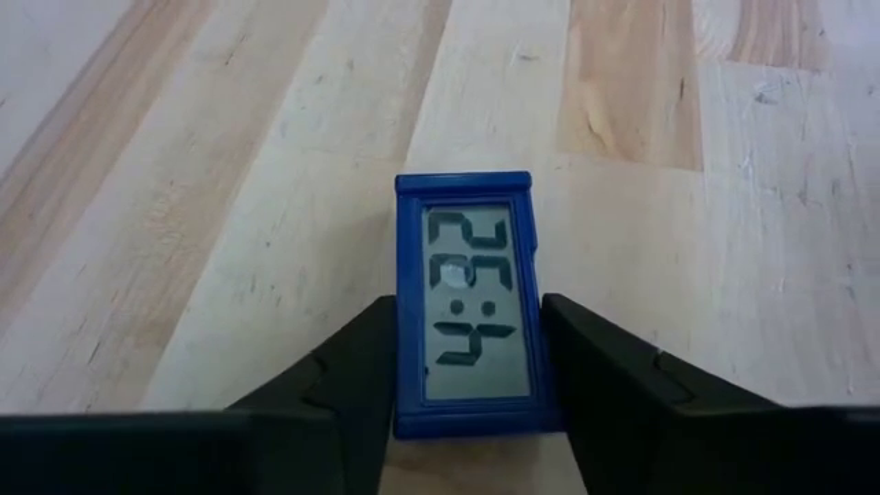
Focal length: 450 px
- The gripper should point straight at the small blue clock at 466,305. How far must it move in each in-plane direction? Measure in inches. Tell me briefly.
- Approximately 0.2 in left and 0.4 in up.
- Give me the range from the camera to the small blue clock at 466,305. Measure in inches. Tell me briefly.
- Approximately 3.8 in.
